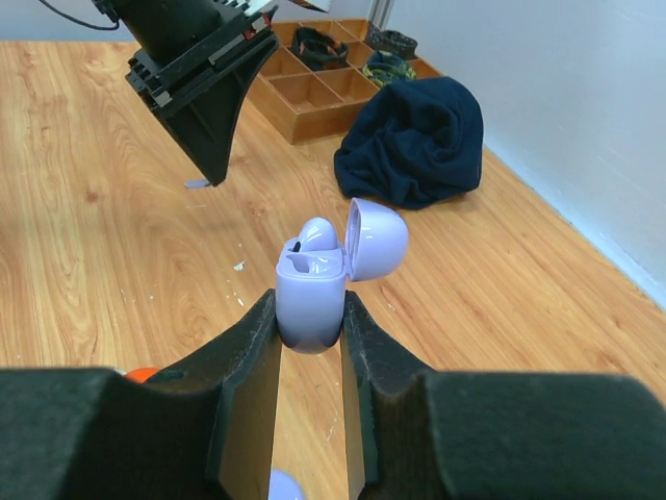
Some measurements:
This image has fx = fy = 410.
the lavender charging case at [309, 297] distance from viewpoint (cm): 10.9
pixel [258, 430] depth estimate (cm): 9.2
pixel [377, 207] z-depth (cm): 12.3
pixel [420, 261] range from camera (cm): 47.1
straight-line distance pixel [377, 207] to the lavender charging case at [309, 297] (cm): 3.5
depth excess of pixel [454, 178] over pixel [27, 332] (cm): 19.1
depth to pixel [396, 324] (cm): 40.6
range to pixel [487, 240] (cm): 52.8
